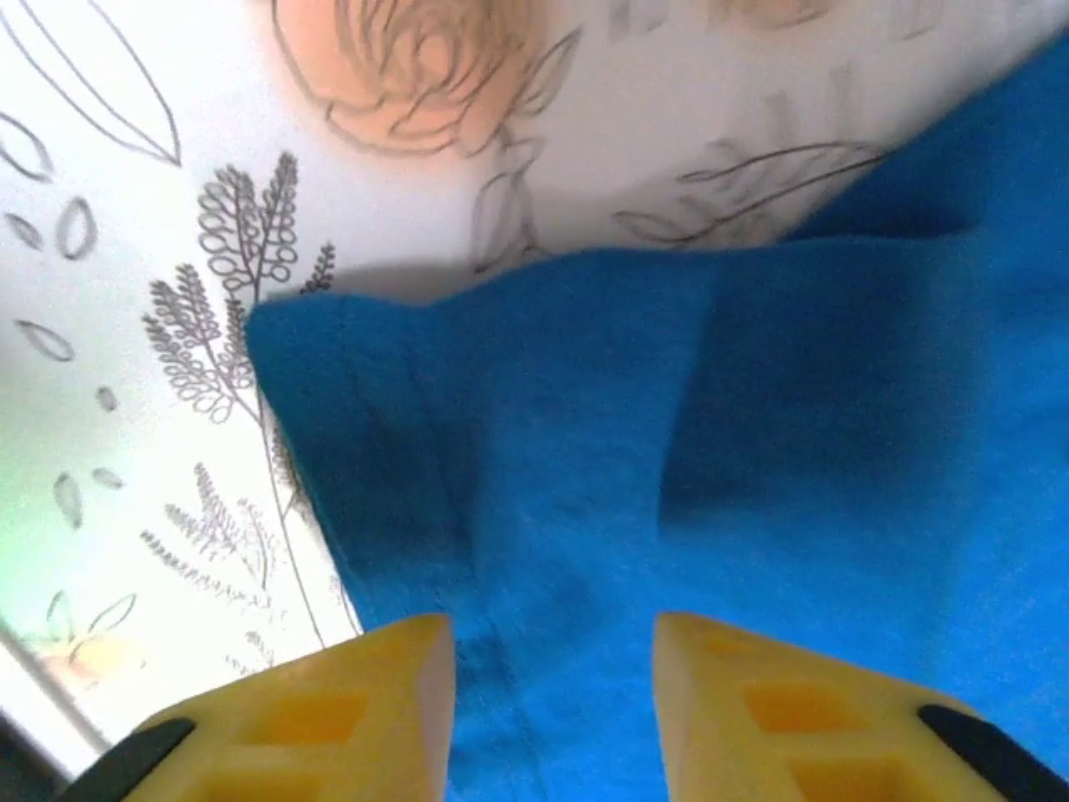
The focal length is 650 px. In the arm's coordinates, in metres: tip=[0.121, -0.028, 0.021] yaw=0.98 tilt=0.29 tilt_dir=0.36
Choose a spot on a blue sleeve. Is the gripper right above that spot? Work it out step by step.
Blue sleeve: pixel (668, 435)
Spot straight below the gripper: (529, 563)
Error right in the picture ≈ 0.022 m
Error up in the picture ≈ 0.023 m
Picture right, in the arm's axes = (cos(yaw), sin(yaw)) = (cos(0.98), sin(0.98)) = (0.557, 0.830)
Picture up, in the arm's axes = (-sin(yaw), cos(yaw)) = (-0.830, 0.557)
Move = error right × picture right + error up × picture up = 0.022 × (0.557, 0.830) + 0.023 × (-0.830, 0.557) = (-0.007, 0.031) m
Goal = tip + move = (0.121, -0.028) + (-0.007, 0.031) = (0.114, 0.003) m
Distance to move = √((-0.007)² + 0.031²) = 0.032 m
Lined up (within 0.02 m)? 0.032 ≥ 0.02, so no
